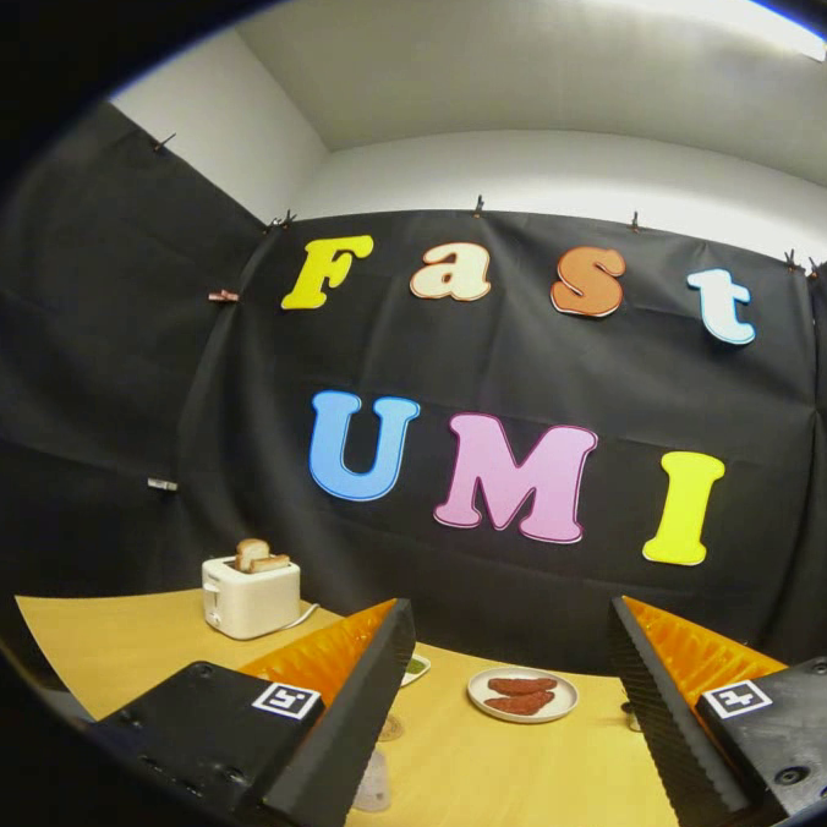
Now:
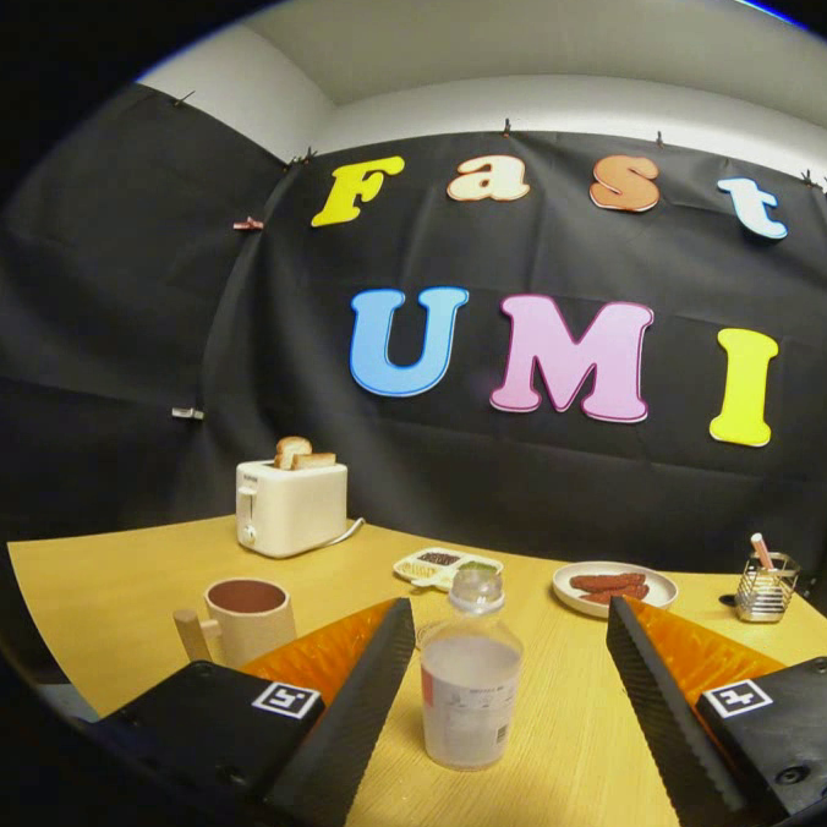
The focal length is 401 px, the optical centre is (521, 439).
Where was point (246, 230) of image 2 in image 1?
[221, 302]
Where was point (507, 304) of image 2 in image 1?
[455, 421]
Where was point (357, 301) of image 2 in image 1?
[318, 400]
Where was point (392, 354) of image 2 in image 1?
[347, 459]
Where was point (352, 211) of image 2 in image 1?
[319, 296]
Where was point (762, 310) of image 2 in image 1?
[713, 428]
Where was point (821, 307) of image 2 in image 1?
[779, 420]
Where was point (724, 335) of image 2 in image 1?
[668, 459]
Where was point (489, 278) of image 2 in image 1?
[442, 390]
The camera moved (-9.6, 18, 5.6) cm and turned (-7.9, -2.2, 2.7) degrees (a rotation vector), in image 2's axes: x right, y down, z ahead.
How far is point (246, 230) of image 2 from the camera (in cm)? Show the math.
In image 1: (221, 302)
Lens distortion: too large to triangulate
Depth by eye ≈ 100.7 cm
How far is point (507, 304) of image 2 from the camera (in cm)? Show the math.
In image 1: (455, 421)
Lens distortion: too large to triangulate
Depth by eye ≈ 88.5 cm
